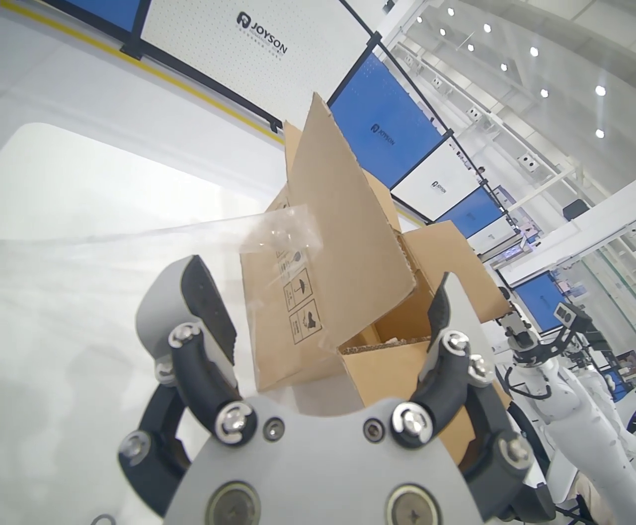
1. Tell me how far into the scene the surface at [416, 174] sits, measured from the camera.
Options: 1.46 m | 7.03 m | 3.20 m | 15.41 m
3.20 m
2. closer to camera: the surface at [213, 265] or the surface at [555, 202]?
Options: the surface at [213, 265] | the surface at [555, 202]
the surface at [213, 265]
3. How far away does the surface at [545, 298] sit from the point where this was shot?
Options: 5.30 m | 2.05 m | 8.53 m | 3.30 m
5.30 m
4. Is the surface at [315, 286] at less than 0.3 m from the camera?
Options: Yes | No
Yes
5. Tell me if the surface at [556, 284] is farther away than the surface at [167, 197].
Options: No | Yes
Yes
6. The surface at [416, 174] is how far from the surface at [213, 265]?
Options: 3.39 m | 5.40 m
3.39 m
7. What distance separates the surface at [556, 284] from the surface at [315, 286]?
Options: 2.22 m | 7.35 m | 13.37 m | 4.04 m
7.35 m
